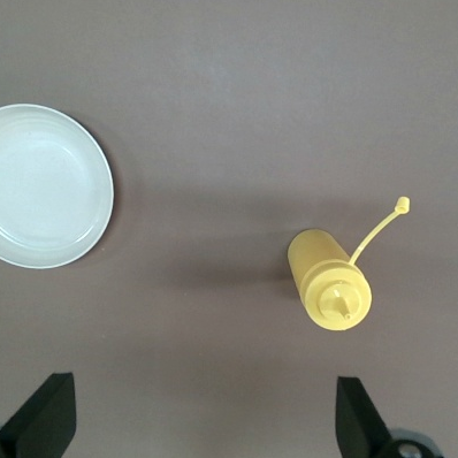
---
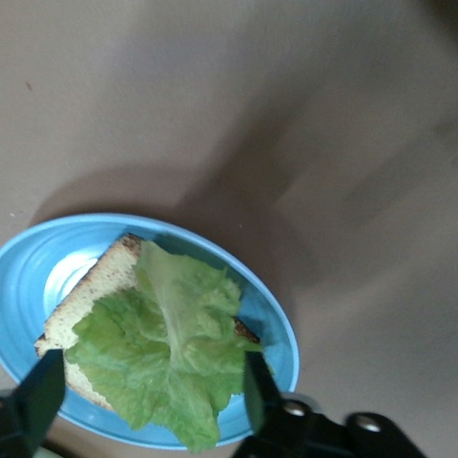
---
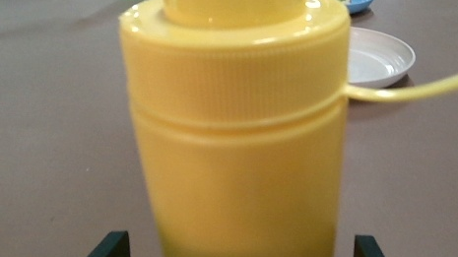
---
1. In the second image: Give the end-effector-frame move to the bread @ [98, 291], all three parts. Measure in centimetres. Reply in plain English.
In the end effector's own frame, reaching the bread @ [98, 291] takes a move of 4 centimetres to the left, 2 centimetres up and 5 centimetres forward.
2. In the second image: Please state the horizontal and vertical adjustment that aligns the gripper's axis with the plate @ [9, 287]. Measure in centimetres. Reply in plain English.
To aim the arm at the plate @ [9, 287], jog it 10 centimetres to the left and 2 centimetres up.
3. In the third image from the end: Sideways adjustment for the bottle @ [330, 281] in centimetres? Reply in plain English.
The left/right displacement of the bottle @ [330, 281] relative to the tool tip is 10 centimetres to the right.
